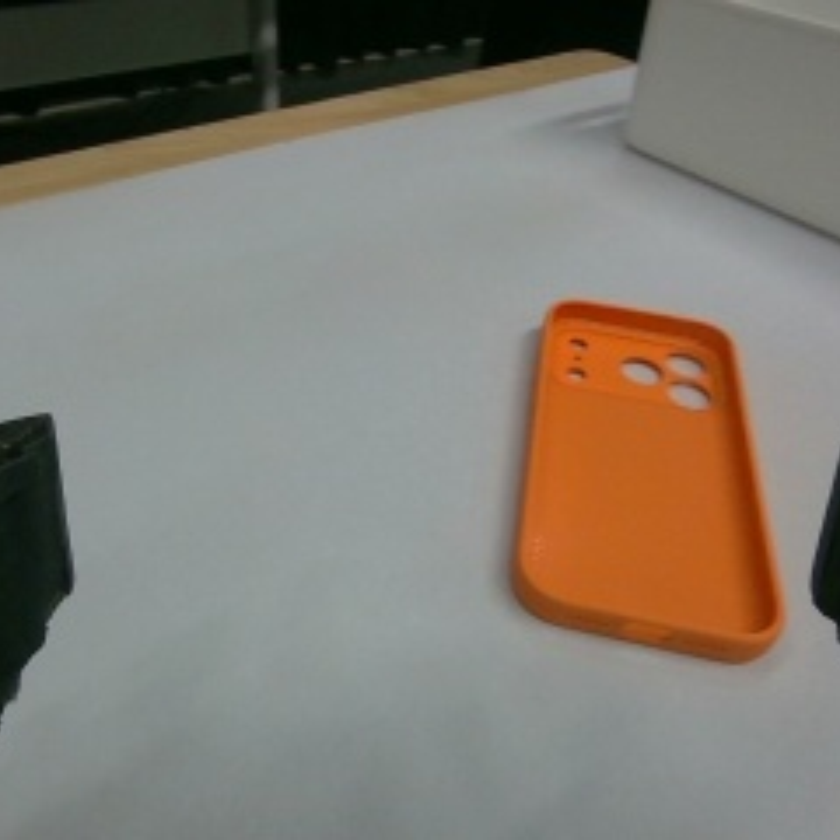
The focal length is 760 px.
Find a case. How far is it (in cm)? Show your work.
Position in the image: (645, 544)
Opposite edges: (529, 467), (756, 492)
Apparent size = sqrt((756 - 529)**2 + (492 - 467)**2) = 228 px
Actual size ~ 7.6 cm
Depth = focal length * actual size / apparent size = 760 * 7.6 / 228 = 25.3 cm
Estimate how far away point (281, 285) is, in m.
0.339
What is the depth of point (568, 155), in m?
0.466
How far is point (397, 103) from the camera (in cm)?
57.1
